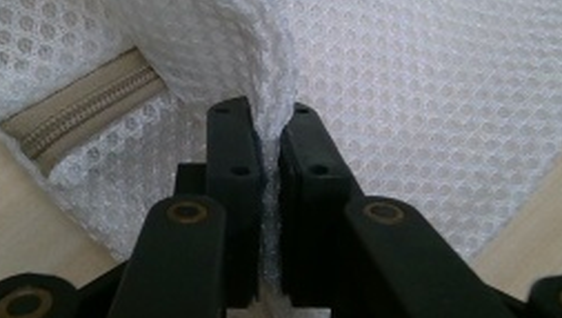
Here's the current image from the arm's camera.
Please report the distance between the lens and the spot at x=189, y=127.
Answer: Maybe 10.3 cm.
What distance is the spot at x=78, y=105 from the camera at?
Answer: 9.1 cm from the camera.
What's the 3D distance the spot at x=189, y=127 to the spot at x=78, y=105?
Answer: Just about 2.4 cm.
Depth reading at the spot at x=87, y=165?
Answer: Depth: 9.0 cm.
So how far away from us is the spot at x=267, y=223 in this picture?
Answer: Roughly 8.8 cm.
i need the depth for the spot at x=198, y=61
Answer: Depth: 9.8 cm.
